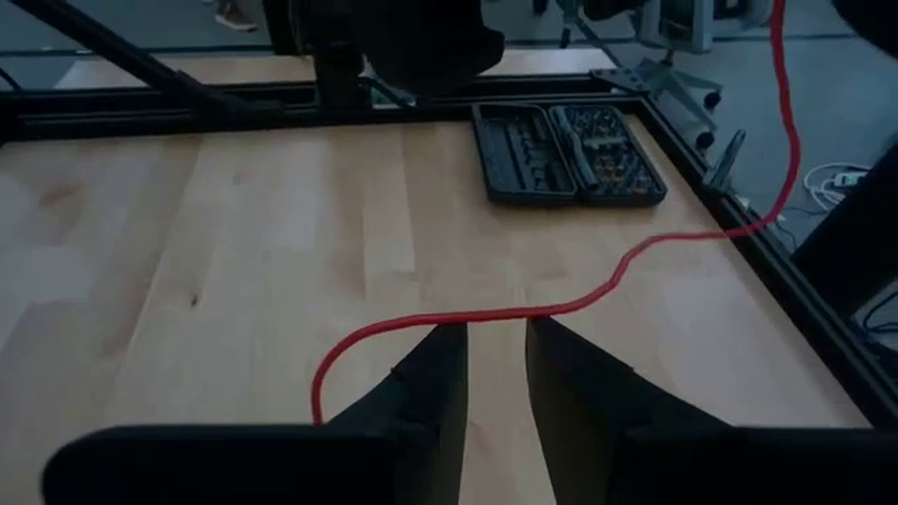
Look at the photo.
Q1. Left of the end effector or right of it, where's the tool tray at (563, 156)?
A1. right

